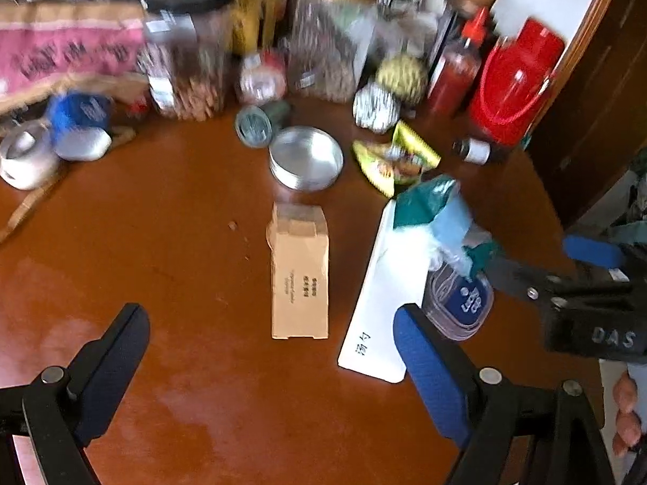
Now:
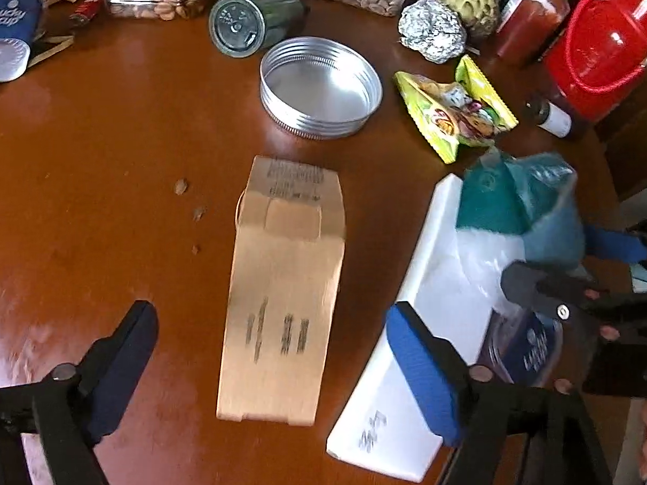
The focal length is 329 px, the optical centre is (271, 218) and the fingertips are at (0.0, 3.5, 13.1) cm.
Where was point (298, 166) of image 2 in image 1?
[299, 206]
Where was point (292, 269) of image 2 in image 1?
[304, 254]
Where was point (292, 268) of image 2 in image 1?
[304, 254]
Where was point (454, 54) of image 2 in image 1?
[391, 124]
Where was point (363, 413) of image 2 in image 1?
[356, 336]
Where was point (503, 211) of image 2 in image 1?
[417, 212]
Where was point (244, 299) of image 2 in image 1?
[282, 271]
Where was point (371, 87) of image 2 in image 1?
[337, 156]
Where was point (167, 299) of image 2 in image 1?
[232, 288]
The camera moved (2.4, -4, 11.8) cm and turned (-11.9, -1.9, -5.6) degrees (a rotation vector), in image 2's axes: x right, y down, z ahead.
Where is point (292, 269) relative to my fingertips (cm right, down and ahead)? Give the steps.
Same point in image 1: (304, 254)
Lens distortion: small
With the camera's turn undone = (304, 254) rotated by (11.9, 1.9, 5.6) degrees = (315, 189)
Disparity in y = 189 - 269 = -80 px
Pixels from centre = 189 - 218 = -29 px
Depth = (focal length × move down - pixels from centre × move ahead) / disparity = (329 × (-4) - (-29) × 11.8) / (-80) = (-1316 - (-342.2)) / (-80) = -973.8 / (-80) = 12.2 cm
Right of the camera = (x - centre x) × depth / focal length = (292 - 271) × 12.2 / 329 = 0.8 cm
Down from the camera = (y - centre y) × depth / focal length = (269 - 218) × 12.2 / 329 = 1.9 cm
From the fingertips = (right, down, depth) - fingertips = (0.8, 1.9, 12.2) - (0.0, 3.5, 13.1) = (0.8, -1.6, -0.9) cm
Between the fingers? maybe
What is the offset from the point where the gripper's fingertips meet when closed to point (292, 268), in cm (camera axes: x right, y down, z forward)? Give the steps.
Same point in image 1: (304, 254)
Lens distortion: small
With the camera's turn undone = (304, 254) rotated by (11.9, 1.9, 5.6) degrees = (315, 189)
Disparity in y = 189 - 268 = -79 px
Pixels from centre = 189 - 218 = -29 px
Depth = (focal length × move down - pixels from centre × move ahead) / disparity = (329 × (-4) - (-29) × 11.8) / (-79) = (-1316 - (-342.2)) / (-79) = -973.8 / (-79) = 12.3 cm
Right of the camera = (x - centre x) × depth / focal length = (292 - 271) × 12.3 / 329 = 0.8 cm
Down from the camera = (y - centre y) × depth / focal length = (268 - 218) × 12.3 / 329 = 1.9 cm
From the fingertips = (right, down, depth) - fingertips = (0.8, 1.9, 12.3) - (0.0, 3.5, 13.1) = (0.8, -1.6, -0.8) cm
Between the fingers? maybe
